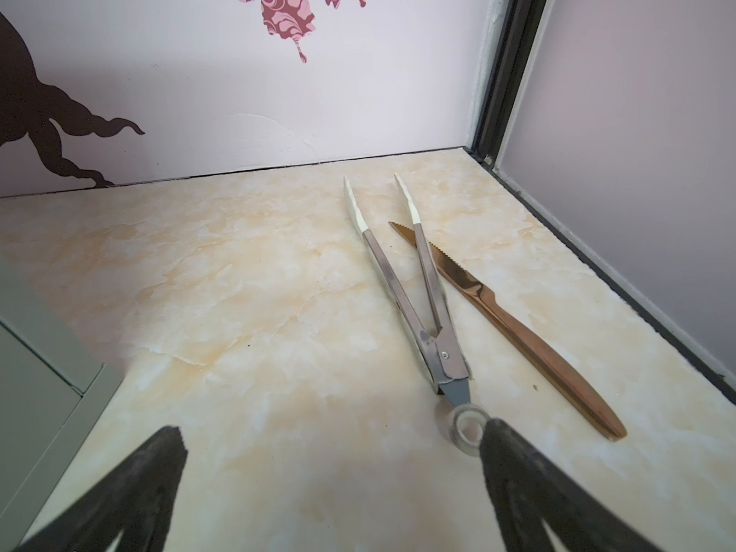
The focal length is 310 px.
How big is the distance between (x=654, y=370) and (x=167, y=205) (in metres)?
0.449

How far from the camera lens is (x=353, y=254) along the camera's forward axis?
28.8 centimetres

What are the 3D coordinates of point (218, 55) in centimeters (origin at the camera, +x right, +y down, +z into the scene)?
(-18.5, -25.6, 35.2)

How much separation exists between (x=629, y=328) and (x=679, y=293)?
0.100m

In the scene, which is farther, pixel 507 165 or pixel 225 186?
pixel 507 165

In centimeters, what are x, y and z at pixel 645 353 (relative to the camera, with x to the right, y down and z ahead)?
(18.2, 4.7, 23.2)

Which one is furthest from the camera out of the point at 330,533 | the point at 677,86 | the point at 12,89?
the point at 12,89

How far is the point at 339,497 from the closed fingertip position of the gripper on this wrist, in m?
0.088

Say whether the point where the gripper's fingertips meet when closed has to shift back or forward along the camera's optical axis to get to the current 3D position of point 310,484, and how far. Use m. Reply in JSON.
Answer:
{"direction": "forward", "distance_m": 0.068}

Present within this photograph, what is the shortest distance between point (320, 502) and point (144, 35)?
46.7cm

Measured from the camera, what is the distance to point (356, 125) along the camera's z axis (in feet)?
1.463

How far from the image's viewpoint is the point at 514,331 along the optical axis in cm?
23.2

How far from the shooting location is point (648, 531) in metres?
0.166

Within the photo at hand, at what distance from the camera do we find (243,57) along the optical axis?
362 mm

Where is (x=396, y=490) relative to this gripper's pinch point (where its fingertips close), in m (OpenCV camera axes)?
(0.026, 0.056, 0.071)

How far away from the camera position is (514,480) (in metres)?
0.087

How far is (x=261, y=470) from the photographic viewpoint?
166 mm

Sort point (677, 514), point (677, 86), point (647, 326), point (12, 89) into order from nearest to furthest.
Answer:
1. point (677, 514)
2. point (647, 326)
3. point (677, 86)
4. point (12, 89)

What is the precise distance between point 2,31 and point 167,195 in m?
0.233

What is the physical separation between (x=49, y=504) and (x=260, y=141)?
402 millimetres

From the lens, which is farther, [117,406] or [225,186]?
[225,186]

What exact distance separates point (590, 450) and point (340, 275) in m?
0.188

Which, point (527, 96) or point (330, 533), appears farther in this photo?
point (527, 96)

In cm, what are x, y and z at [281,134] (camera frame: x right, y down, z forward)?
(-12.6, -19.1, 42.4)

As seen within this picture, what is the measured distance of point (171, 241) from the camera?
0.954ft

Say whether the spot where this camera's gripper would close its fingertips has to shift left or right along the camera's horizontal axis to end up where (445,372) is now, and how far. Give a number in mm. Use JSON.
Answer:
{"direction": "right", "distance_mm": 57}

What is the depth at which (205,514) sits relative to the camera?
15.1 centimetres
